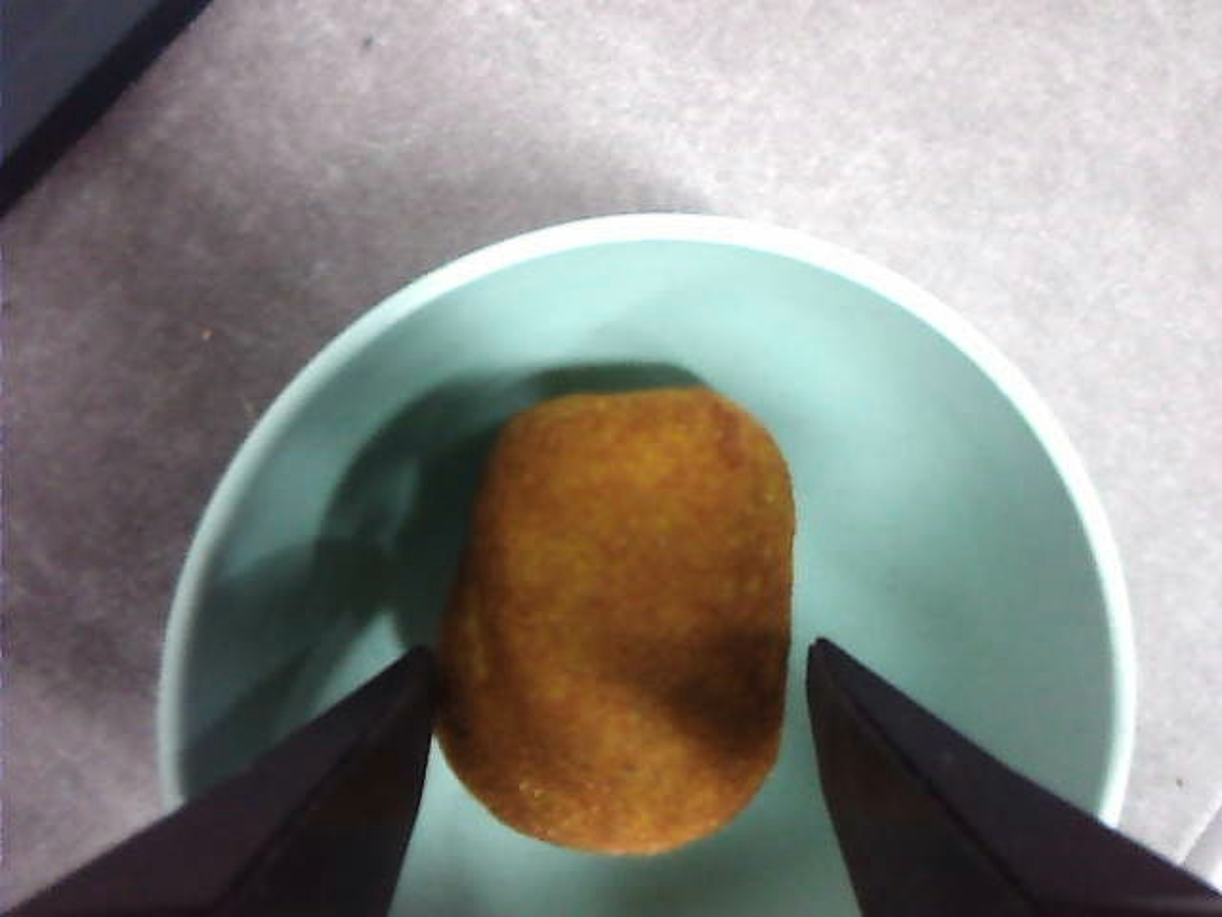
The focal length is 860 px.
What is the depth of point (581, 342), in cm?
13.7
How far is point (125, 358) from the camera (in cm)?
15.2
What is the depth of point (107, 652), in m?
0.150
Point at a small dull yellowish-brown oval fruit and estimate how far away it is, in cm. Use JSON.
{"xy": [621, 619], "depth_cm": 11.3}
